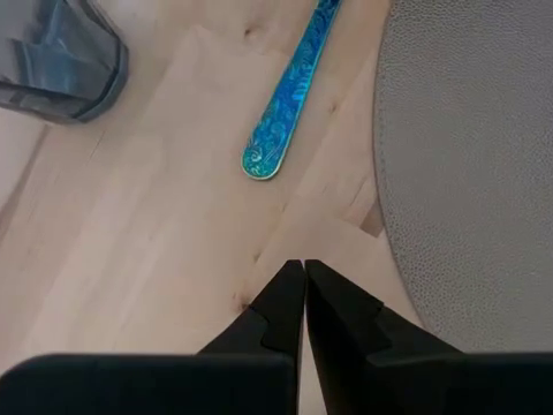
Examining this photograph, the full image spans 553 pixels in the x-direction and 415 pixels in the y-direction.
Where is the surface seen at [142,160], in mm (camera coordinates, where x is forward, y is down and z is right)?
(188, -24, -68)

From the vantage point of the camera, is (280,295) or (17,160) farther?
(17,160)

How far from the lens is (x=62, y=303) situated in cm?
18.8

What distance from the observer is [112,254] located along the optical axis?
0.187m

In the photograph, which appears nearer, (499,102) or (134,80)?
(499,102)

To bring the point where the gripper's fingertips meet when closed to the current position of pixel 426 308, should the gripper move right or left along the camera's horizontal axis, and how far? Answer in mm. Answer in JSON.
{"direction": "right", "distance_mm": 59}

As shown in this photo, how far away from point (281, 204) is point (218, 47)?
0.280 ft

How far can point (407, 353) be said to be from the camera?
5.7 centimetres

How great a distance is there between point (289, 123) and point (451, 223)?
0.087 meters

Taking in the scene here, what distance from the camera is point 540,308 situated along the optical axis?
16.2 centimetres

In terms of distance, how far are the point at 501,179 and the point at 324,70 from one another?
0.311 feet

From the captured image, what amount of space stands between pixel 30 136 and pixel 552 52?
25.9 centimetres

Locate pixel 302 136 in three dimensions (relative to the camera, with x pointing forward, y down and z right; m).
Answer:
(0.179, -0.034, 0.012)

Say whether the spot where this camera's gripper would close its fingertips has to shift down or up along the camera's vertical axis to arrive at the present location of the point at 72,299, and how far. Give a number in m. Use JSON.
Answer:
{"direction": "down", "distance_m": 0.027}

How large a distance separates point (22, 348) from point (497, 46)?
27.6 cm

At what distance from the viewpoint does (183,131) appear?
18.7 cm

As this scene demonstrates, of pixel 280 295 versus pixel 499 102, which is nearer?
pixel 280 295

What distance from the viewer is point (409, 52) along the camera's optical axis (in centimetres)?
17.5

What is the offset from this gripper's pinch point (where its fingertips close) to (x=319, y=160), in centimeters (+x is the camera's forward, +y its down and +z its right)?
(6.8, -4.2, 1.3)

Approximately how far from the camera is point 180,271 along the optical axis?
0.599 ft

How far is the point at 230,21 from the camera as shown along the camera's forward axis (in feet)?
0.614

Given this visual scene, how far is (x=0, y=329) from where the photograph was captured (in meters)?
0.192

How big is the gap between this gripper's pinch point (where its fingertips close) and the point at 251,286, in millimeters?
73

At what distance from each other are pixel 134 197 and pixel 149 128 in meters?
0.036

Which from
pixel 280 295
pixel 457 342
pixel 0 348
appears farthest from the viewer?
pixel 0 348

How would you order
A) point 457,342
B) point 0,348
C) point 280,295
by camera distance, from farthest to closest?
point 0,348
point 457,342
point 280,295

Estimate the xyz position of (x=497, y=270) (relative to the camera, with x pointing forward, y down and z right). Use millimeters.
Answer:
(165, 28, 97)
